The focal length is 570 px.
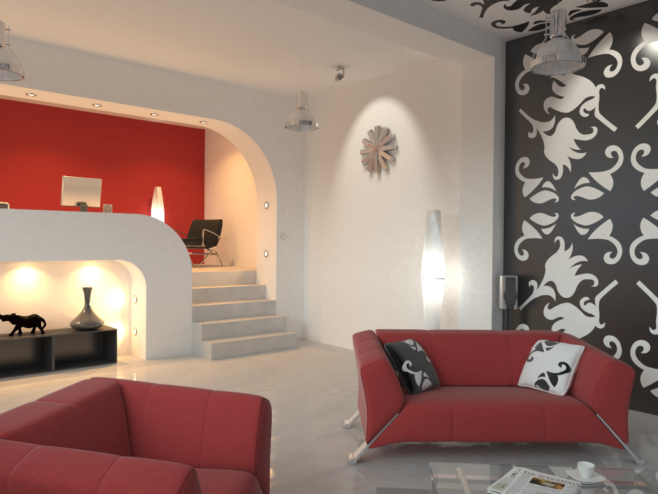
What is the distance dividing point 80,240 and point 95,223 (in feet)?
0.81

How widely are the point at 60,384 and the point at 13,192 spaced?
4.21m

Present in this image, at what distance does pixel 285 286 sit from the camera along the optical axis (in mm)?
8152

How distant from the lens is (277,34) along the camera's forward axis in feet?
18.7

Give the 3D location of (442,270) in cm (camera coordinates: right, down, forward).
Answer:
(119, 25, 600)

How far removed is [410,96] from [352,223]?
5.91ft

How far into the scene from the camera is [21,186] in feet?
28.3

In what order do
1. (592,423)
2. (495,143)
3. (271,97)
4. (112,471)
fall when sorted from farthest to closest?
(271,97) → (495,143) → (592,423) → (112,471)

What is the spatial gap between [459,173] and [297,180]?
9.02 feet

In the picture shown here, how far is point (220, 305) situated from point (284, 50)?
3307 mm

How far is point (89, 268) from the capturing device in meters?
6.81

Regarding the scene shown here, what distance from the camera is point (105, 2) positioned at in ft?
16.3

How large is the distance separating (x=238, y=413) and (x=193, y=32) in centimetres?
428

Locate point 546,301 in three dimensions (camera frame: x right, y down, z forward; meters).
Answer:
(2.11, 0.53, 5.52)

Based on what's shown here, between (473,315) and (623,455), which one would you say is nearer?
(623,455)

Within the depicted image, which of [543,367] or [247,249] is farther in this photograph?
[247,249]

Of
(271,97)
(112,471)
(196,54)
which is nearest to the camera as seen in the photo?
(112,471)

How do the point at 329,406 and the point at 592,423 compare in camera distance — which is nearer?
the point at 592,423

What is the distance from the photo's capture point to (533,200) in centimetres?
562

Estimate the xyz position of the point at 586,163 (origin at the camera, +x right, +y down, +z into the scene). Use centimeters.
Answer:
(236, -77, 523)

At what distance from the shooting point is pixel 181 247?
7.09m

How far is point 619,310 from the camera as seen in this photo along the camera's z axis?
5006 mm

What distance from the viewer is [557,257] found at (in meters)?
5.44
